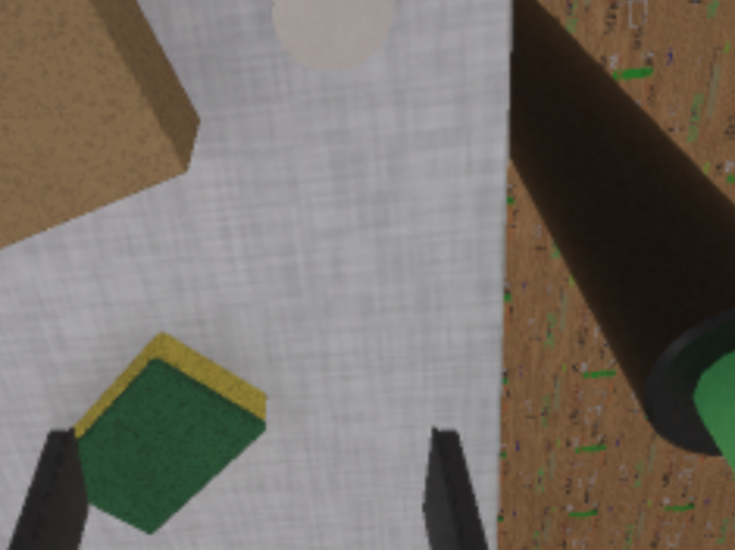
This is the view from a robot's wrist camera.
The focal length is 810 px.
The sponge at pixel (164, 432) and the box at pixel (26, 76): which is further from the camera?
Answer: the sponge
i need the depth for the cap at pixel (333, 7)
(Unit: inches) A rough figure will do.
Answer: ~11 inches
How far does the cap at pixel (333, 7) sit from the sponge at pixel (164, 432), in inches? A rough figure will do.
Answer: ~8 inches
what is distance of point (445, 79) to the camera
(Unit: inches) A rough figure will do.
Answer: ~12 inches
Depth comparison between point (555, 448) and point (214, 179): which is farther?
Answer: point (555, 448)
From where the camera is, is point (523, 373) the more distant one compared to point (423, 320)? Write 1 for yes and 0 for no.
Answer: 1
How far apart are point (214, 179) and the box at pixel (26, 76) in real space, point to point, in inches? A rough figure will do.
Answer: ~4 inches
